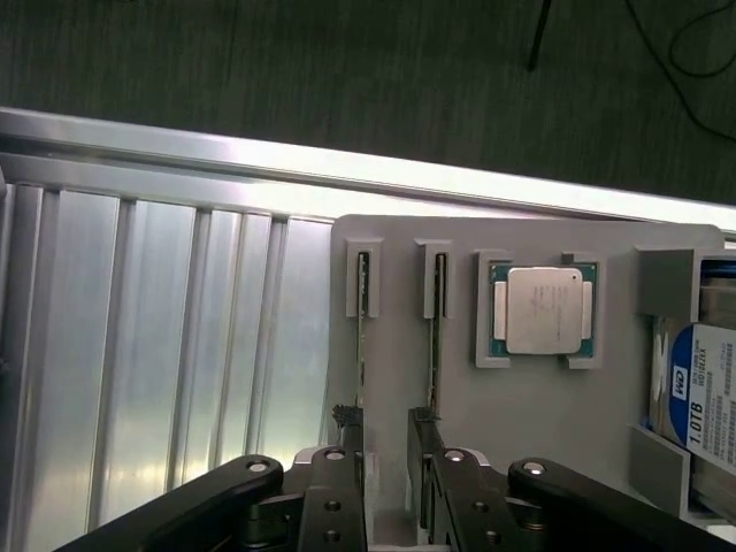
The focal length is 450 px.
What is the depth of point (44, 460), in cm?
23.9
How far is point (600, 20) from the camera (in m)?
1.094
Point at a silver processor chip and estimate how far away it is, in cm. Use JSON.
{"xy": [545, 322], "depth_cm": 22.3}
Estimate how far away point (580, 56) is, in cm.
109.3
